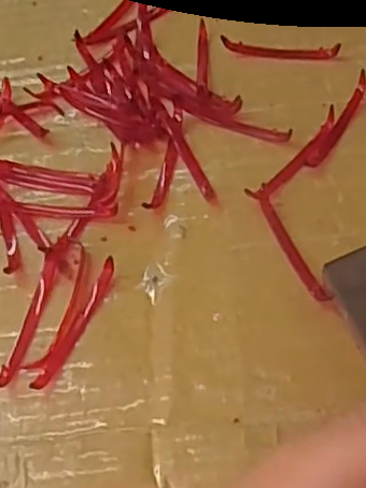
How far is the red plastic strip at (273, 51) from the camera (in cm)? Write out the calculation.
Edge pixels: (223, 45), (339, 53)
Physical span ≈ 4.4 cm
Span in pixels = √((339 - 223)² + (53 - 45)²) = 116 px
Focal length ≈ 680 px
Distance from the camera = focal length × physical span / span in pixels = 680 × 4.4 / 116 = 25.8 cm
